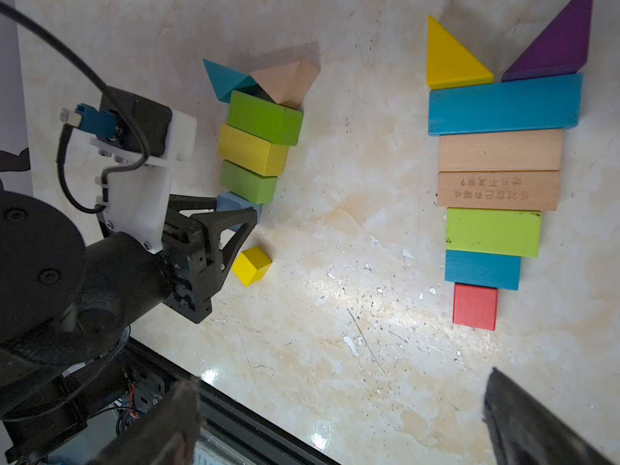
> Is the purple wedge @ (557, 40) nearer to the camera than the short teal bar @ (482, 269), or the other way round?
purple wedge
> I need to know which is nearer the camera, the yellow wedge @ (451, 57) or the tan wedge @ (285, 81).
yellow wedge
> Quick one: depth of the marbled beige tabletop @ (341, 255) in cm? Digits only.
28.1
> What distance is the long teal bar @ (504, 103) from the camera at in cm? Digits only.
18.3
> Quick one: depth of the shorter column @ (251, 151) in cm? Digits only.
27.7
> How far apart, point to point, are the shorter column @ (251, 151) and the tan wedge @ (285, 81) in cm? Digits only.
6.4
> depth from camera for the loose yellow cube @ (251, 266)
Give it in cm. Digits only.
30.8
> Checking: how far is the surface at (368, 293) from my camera right now in cm? Digits only.
27.3
